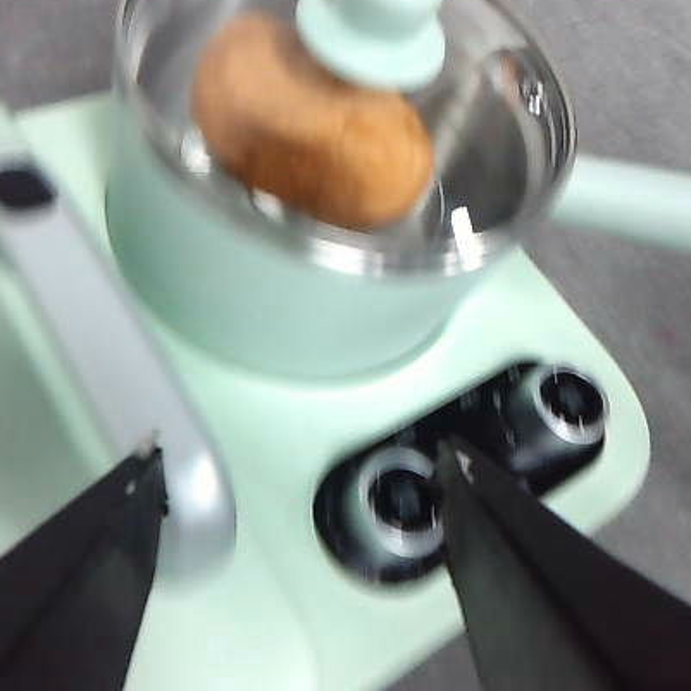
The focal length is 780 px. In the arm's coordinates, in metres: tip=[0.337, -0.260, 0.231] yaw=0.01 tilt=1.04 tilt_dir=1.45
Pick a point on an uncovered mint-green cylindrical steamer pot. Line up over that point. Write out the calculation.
Uncovered mint-green cylindrical steamer pot: pixel (286, 293)
Where the gripper would land: (214, 645)
Gap right in the picture ~ 0.011 m
Gap up in the picture ~ 0.093 m
Picture right, in the arm's axes = (cos(yaw), sin(yaw)) = (cos(0.01), sin(0.01)) = (1.000, 0.010)
Picture up, in the arm's axes = (-sin(yaw), cos(yaw)) = (-0.010, 1.000)
Move = gap right * picture right + gap up * picture up = 0.011 * (1.000, 0.010) + 0.093 * (-0.010, 1.000) = (0.010, 0.093) m
Target = tip + move = (0.337, -0.260) + (0.010, 0.093) = (0.347, -0.167) m
Distance to move = sqrt(0.010**2 + 0.093**2) = 0.094 m
Lined up before moving (within 0.02 m)? 0.094 >= 0.02, so no
